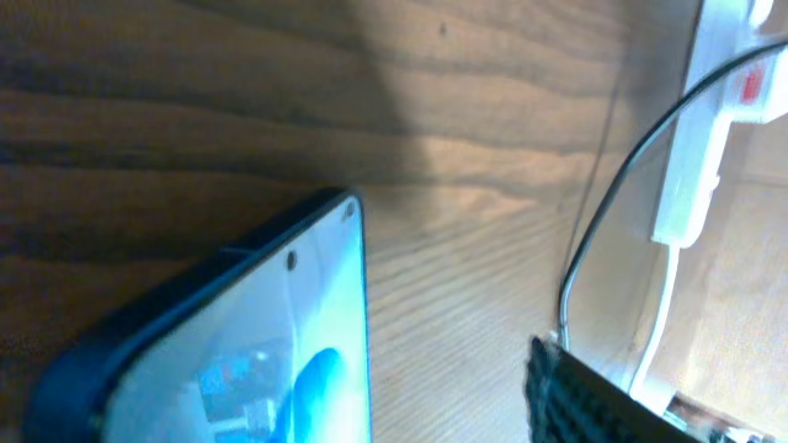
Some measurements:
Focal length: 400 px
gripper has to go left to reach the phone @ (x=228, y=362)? yes
